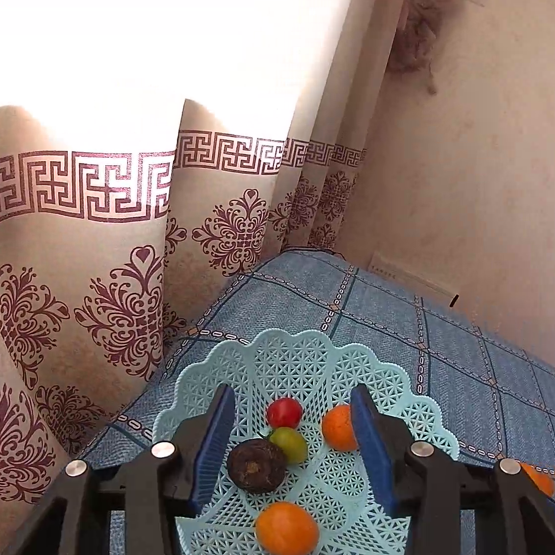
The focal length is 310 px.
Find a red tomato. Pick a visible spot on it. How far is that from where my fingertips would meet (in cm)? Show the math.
Where the fingertips would meet: at (289, 395), depth ≈ 13.1 cm
Red tomato: at (285, 412), depth ≈ 22.8 cm
Forward = object depth - fingertip depth = 22.8 - 13.1 = 9.7 cm
Right of the fingertips ≈ -0.3 cm
Down from the fingertips ≈ 4.0 cm
Total distance = √(forward² + right² + down²) = √(9.7² + (-0.3)² + 4.0²) = 10.5 cm
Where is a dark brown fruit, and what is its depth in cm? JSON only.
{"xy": [256, 465], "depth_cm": 18.6}
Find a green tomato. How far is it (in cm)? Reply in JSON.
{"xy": [291, 444], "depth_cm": 20.7}
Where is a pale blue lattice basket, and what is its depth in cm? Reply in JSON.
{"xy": [393, 383], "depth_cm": 25.7}
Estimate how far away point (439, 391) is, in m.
0.320
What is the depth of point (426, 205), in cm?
107.1
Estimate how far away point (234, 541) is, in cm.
15.0
